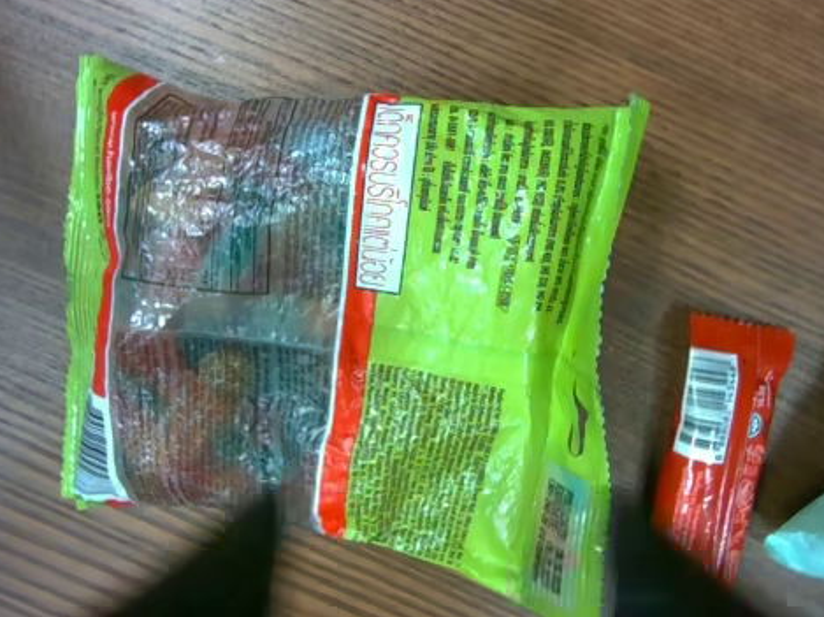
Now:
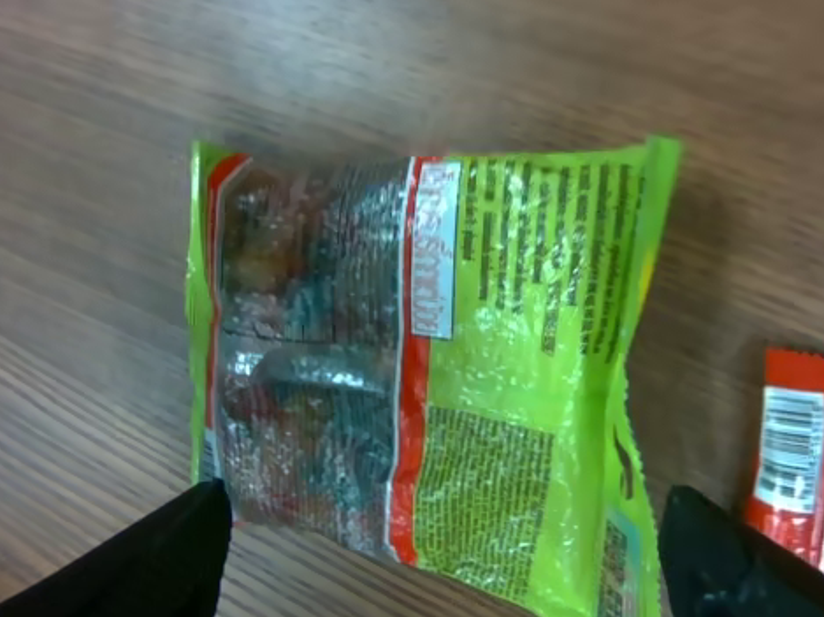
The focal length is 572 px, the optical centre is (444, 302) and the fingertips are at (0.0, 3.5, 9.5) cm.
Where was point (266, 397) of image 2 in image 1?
[178, 355]
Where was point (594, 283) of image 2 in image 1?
[552, 241]
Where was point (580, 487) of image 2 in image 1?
[527, 444]
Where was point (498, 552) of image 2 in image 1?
[434, 515]
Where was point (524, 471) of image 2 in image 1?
[472, 427]
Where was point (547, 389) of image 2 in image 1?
[499, 345]
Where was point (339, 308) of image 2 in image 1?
[276, 256]
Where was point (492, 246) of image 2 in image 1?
[450, 197]
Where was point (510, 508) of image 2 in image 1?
[452, 466]
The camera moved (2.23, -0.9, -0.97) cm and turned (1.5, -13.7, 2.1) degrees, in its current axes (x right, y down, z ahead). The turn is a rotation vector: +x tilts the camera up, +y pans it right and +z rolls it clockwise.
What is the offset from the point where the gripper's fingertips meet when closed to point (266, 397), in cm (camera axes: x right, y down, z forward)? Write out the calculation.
In image 1: (178, 355)
Lens distortion: small
Without the rotation = (178, 355) rotated by (-1.5, 13.7, -2.1) degrees = (332, 372)
Shift in x = 332 - 266 = 66 px
Pixels from centre = 332 - 444 = -112 px
Depth = (focal length * move right - pixels from centre * move ahead) / shift = (572 * 2.23 - (-112) * (-0.97)) / 66 = (1275.56 - 108.64) / 66 = 1166.92 / 66 = 17.7 cm
Right of the camera = (x - centre x) * depth / focal length = (266 - 444) * 17.7 / 572 = -5.5 cm
Down from the camera = (y - centre y) * depth / focal length = (397 - 302) * 17.7 / 572 = 2.9 cm
Offset = (right, down, depth) - fingertips = (-5.5, 2.9, 17.7) - (0.0, 3.5, 9.5) = (-5.5, -0.6, 8.2) cm
Would closing now pinch that exact spot? no
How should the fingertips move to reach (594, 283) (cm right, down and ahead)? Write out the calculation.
In image 1: (552, 241)
Lens distortion: small
Without the rotation = (552, 241) rotated by (-1.5, 13.7, -2.1) degrees = (701, 245)
Shift in x = 701 - 594 = 107 px
Pixels from centre = 701 - 444 = 257 px
Depth = (focal length * move right - pixels from centre * move ahead) / shift = (572 * 2.23 - 257 * (-0.97)) / 107 = (1275.56 - (-249.29)) / 107 = 1524.85 / 107 = 14.3 cm
Right of the camera = (x - centre x) * depth / focal length = (594 - 444) * 14.3 / 572 = 3.8 cm
Down from the camera = (y - centre y) * depth / focal length = (283 - 302) * 14.3 / 572 = -0.5 cm
Offset = (right, down, depth) - fingertips = (3.8, -0.5, 14.3) - (0.0, 3.5, 9.5) = (3.8, -4.0, 4.8) cm
Would closing now pinch that exact spot? no
